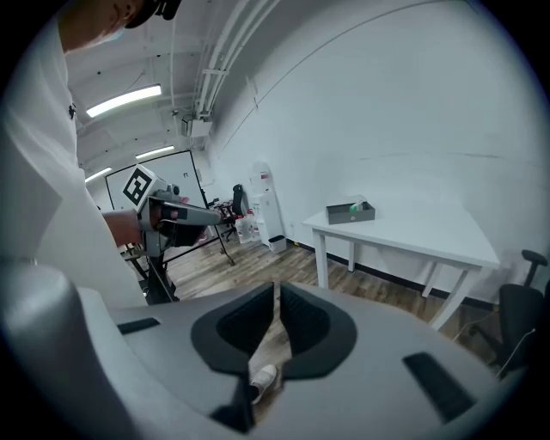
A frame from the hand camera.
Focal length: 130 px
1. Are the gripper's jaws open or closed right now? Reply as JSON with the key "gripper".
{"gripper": "closed"}
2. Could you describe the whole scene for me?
This is a wide view of a white-walled room with a wood-look floor and long ceiling lights. A person in a white top stands at the left near a handheld device with a black-and-white square marker, and a white table on the right holds a small grey box. A whiteboard and a cluttered corner are visible farther back.
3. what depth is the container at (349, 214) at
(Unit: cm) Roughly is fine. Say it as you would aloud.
Fifty-seven centimetres.
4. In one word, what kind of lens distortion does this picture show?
Fisheye
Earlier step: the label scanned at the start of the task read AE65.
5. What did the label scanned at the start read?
The label scanned at the start read AE65.
